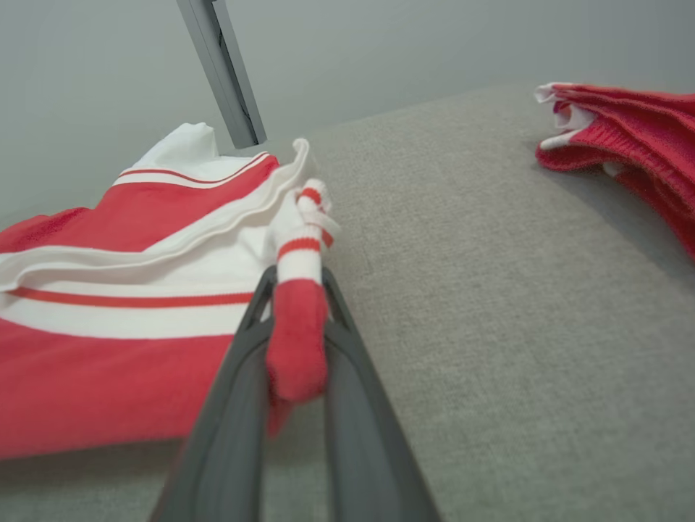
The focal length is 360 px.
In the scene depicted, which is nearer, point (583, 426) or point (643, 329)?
point (583, 426)

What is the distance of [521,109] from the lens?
0.977 feet

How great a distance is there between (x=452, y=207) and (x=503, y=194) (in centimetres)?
3.0

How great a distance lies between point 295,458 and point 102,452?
0.08 meters

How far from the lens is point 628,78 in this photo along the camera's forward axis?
348 millimetres

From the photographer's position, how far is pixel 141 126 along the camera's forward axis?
1.910 ft

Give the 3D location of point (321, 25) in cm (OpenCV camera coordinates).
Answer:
(-4.0, -35.8, 53.1)

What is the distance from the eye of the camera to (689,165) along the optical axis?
0.15 metres

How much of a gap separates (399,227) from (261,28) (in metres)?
0.49

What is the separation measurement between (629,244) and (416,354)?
116 millimetres

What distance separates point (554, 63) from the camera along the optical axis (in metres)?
0.61

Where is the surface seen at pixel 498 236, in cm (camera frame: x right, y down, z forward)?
(7.7, -1.3, 19.2)

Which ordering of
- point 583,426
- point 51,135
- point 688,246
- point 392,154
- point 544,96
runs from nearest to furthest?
point 583,426 → point 688,246 → point 544,96 → point 392,154 → point 51,135

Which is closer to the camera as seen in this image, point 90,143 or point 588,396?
point 588,396

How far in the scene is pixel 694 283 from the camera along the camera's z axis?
0.16 m

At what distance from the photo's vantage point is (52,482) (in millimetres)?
126

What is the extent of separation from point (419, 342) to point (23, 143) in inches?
30.90

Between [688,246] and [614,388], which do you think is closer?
[614,388]

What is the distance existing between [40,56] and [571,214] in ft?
2.39

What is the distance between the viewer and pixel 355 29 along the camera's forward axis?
54.1cm

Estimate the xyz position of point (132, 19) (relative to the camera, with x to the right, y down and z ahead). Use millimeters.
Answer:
(-320, -363, 482)

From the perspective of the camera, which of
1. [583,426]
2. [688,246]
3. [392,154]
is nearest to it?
[583,426]

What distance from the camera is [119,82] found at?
53.1cm
